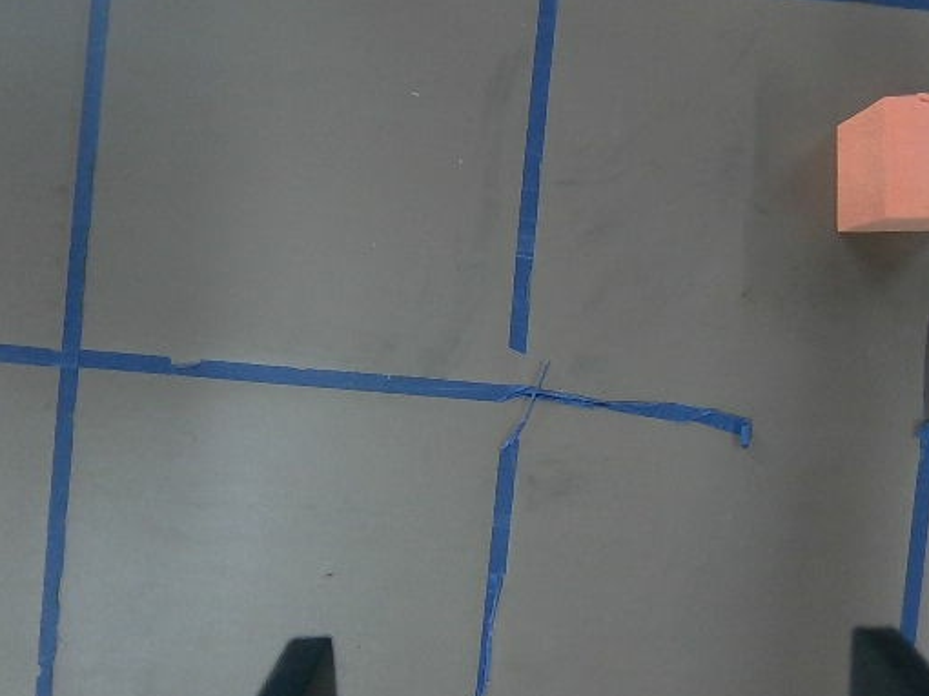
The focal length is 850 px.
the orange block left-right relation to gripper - Right.
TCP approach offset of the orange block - 26.8 centimetres.
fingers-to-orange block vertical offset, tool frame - 12.3 centimetres up.
